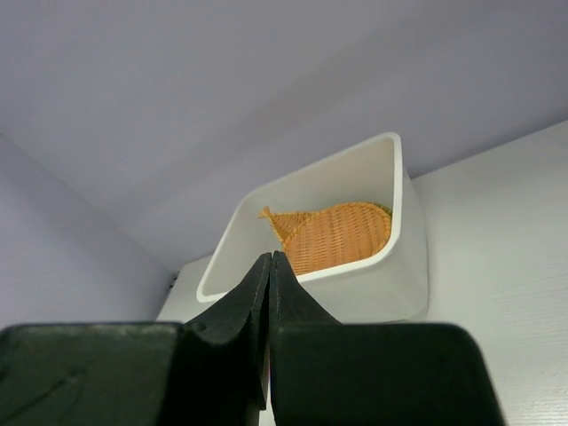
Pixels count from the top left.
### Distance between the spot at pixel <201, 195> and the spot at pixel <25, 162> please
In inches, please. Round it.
Between the spot at pixel <201, 195> and the spot at pixel <25, 162>, the distance is 17 inches.

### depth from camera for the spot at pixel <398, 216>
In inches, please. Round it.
The camera is separated from the spot at pixel <398, 216> by 16 inches.

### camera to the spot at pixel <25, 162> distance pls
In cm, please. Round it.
Looking through the camera, the spot at pixel <25, 162> is about 86 centimeters away.

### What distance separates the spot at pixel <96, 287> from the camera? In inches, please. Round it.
From the viewpoint of this photo, the spot at pixel <96, 287> is 35 inches away.

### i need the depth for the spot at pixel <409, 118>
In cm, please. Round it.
The spot at pixel <409, 118> sits 64 centimeters from the camera.

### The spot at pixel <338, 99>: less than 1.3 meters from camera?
Yep.

